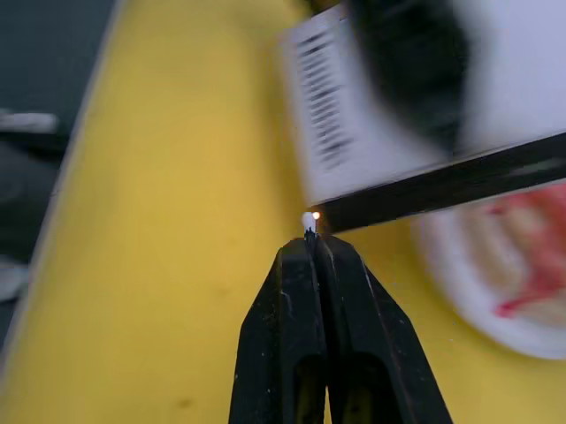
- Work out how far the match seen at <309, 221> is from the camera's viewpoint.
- 102 millimeters
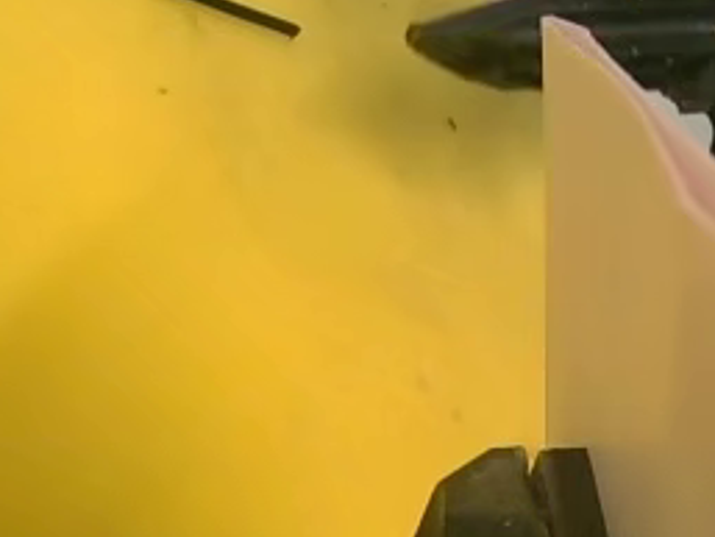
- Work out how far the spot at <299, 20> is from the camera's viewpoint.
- 290 millimeters
